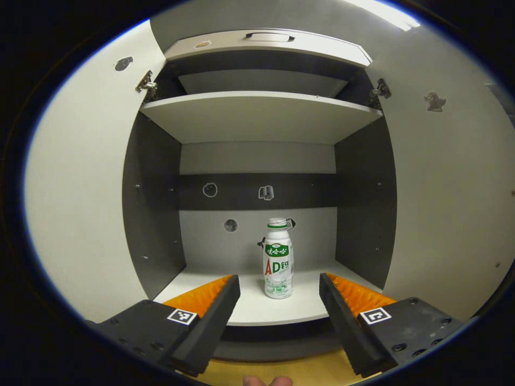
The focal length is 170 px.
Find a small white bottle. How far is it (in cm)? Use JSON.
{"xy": [278, 260], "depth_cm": 32.0}
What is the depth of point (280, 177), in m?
0.521
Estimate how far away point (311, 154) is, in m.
0.544
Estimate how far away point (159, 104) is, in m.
0.228
